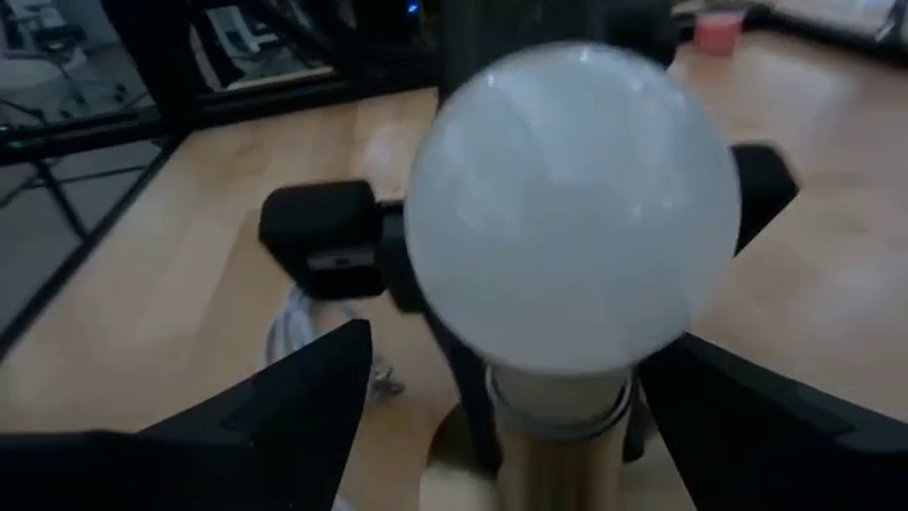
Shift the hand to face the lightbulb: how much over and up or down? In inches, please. 0.2 in to the right, then 1.5 in up
